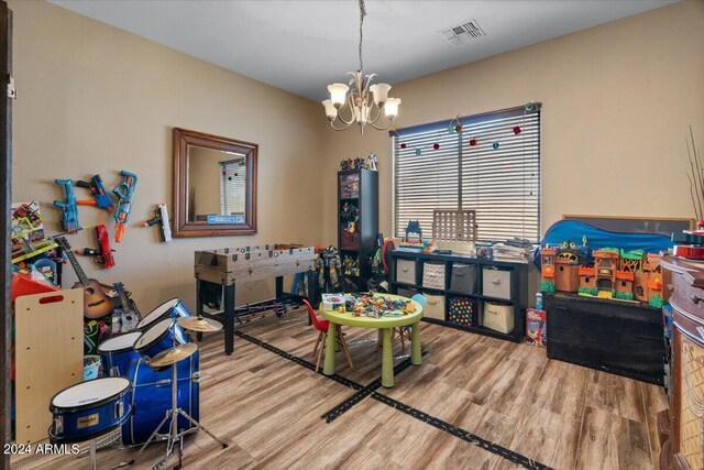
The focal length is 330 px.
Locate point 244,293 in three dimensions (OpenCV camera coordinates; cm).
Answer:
(-145, 79, 442)

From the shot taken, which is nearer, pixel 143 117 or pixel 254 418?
pixel 254 418

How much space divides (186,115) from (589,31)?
171 inches

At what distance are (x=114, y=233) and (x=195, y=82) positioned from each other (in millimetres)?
1948

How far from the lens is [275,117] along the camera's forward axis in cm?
471

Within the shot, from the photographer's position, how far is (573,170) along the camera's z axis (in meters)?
3.36

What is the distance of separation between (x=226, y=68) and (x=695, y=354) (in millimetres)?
4798

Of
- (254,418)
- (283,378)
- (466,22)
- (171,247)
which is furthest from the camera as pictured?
(171,247)

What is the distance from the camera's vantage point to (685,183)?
2.82m

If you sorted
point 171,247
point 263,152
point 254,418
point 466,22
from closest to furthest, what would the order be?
point 254,418
point 466,22
point 171,247
point 263,152

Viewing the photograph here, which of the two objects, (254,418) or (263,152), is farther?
(263,152)

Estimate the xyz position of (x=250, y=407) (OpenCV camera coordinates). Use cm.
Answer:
(-70, 118, 224)

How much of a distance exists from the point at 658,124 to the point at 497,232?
1690 mm

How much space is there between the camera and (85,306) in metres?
2.68

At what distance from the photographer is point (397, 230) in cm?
471

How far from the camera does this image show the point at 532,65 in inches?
140

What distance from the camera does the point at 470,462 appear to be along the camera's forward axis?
1.74 m

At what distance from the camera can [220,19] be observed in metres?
3.10

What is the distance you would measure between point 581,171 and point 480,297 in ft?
5.41

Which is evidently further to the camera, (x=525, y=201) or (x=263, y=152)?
(x=263, y=152)

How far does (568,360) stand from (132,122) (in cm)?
479

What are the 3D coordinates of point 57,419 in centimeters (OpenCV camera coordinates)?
(-122, 76, 135)

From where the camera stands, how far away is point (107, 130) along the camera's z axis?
3.21m
